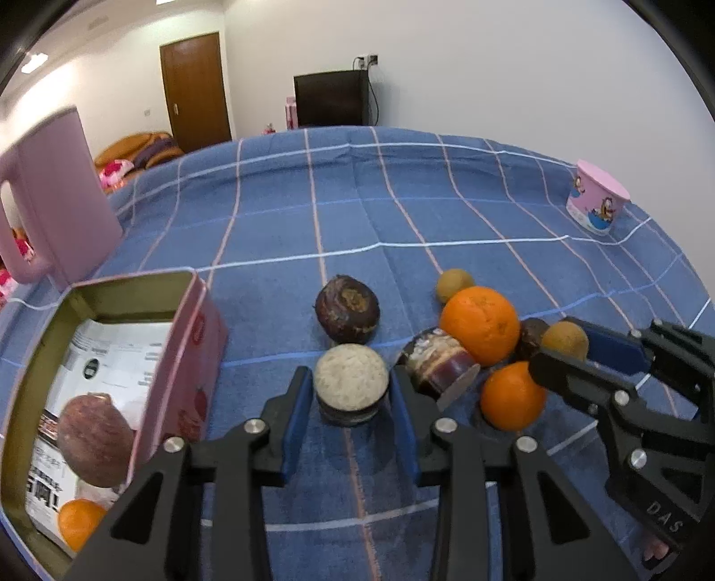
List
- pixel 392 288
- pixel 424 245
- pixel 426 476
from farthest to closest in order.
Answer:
pixel 424 245, pixel 392 288, pixel 426 476

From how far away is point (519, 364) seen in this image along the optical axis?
11.4 centimetres

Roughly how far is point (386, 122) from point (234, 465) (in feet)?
5.596

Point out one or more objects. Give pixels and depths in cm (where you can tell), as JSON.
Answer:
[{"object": "halved fruit", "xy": [350, 385], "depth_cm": 10.8}, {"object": "small brown fruit", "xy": [455, 285]}, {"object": "small orange", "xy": [81, 523]}, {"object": "pink tin", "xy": [188, 358], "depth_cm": 11.3}, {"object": "reddish fruit", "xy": [94, 440]}, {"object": "pink cartoon cup", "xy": [596, 204]}]

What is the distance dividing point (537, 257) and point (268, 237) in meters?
0.255

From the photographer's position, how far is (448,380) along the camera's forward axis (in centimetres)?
10.8

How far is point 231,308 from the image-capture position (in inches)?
6.92

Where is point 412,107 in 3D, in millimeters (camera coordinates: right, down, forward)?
(328, -1043, 1131)

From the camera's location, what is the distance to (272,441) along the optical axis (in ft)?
0.239

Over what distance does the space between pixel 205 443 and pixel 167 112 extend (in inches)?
170.77

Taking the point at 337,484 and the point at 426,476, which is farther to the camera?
the point at 337,484

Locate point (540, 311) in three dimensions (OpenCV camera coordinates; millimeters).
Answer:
(144, 4, 171)

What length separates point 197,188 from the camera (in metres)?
0.287

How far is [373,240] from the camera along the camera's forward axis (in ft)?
0.745

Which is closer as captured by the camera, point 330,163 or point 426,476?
point 426,476

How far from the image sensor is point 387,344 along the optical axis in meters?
0.156

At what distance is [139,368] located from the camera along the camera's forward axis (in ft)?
0.456

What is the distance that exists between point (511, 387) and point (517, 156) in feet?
1.253
